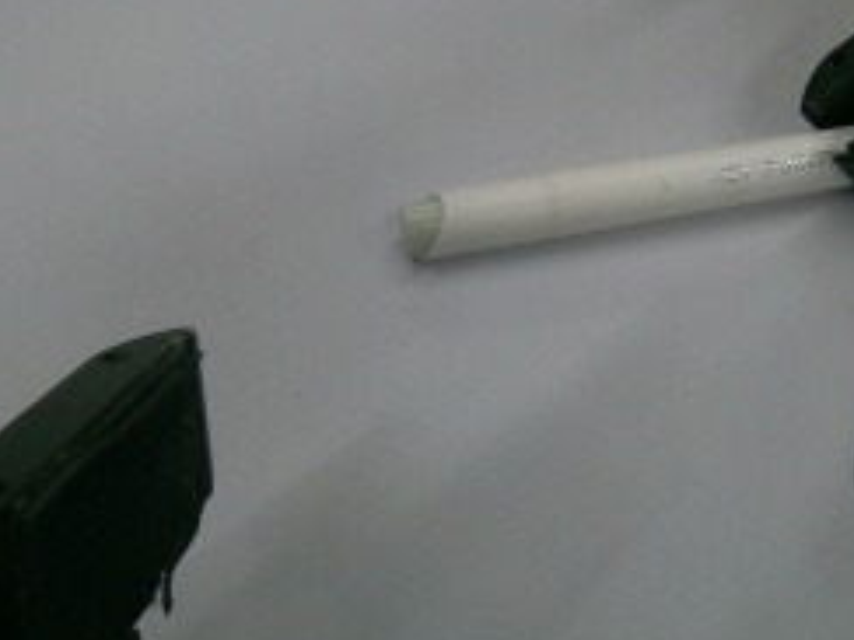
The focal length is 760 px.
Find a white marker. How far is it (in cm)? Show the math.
Location: (502, 215)
Opposite edges: (405, 231), (829, 158)
Apparent size = sqrt((829 - 405)^2 + (231 - 158)^2) = 430 px
Physical size ≈ 8.8 cm
Distance from the camera = focal length * physical size / apparent size = 760 * 8.8 / 430 = 15.6 cm
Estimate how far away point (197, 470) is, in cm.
8.7
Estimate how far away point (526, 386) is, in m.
0.139
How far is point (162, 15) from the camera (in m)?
0.183
